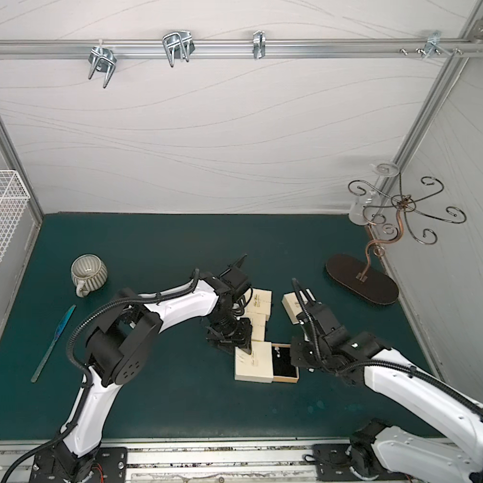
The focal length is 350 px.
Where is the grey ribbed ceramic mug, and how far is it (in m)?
(89, 270), 1.074 m
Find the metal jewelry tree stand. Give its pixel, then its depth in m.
(391, 206), 0.824 m
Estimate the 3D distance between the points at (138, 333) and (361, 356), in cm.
36.9
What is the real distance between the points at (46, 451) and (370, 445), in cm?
66.1
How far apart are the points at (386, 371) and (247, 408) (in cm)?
38.5
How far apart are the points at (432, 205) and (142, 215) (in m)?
0.854
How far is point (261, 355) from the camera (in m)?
0.891
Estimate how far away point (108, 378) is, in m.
0.540
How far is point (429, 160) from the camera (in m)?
1.000
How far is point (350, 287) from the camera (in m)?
1.035
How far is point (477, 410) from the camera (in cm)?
46.0
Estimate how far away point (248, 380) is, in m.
0.875
